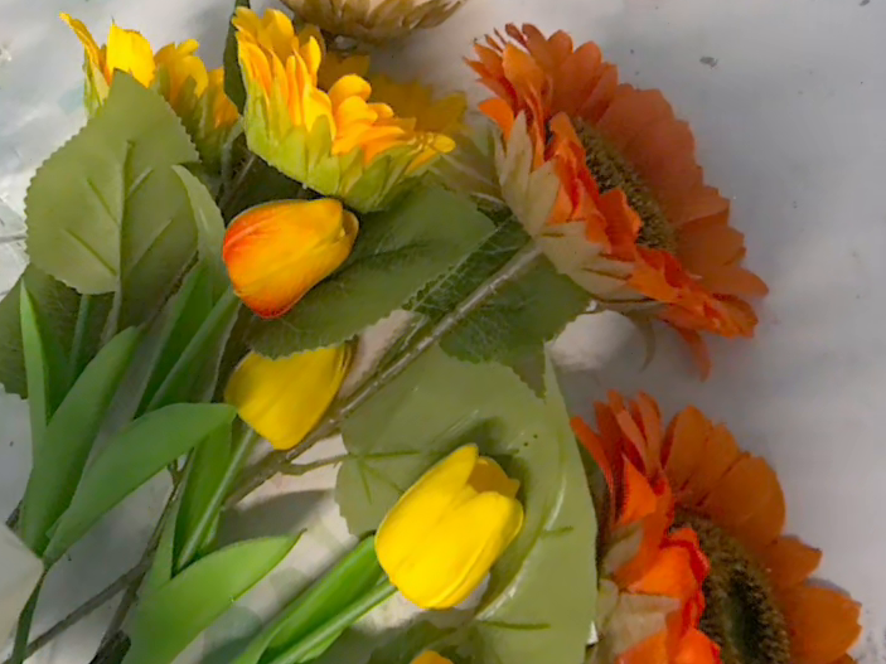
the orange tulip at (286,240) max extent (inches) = 1.7
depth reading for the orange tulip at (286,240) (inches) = 10.6
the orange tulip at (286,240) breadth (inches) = 1.2
